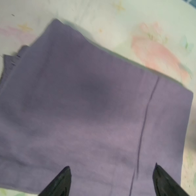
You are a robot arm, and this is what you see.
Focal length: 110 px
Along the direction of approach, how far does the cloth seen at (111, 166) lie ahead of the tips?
The approach depth from the fingertips to the cloth seen at (111, 166) is about 0.069 m.
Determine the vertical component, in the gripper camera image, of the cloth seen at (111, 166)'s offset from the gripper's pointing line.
In the end effector's frame, the cloth seen at (111, 166)'s up/down displacement from the approach line is 0.105 m down.
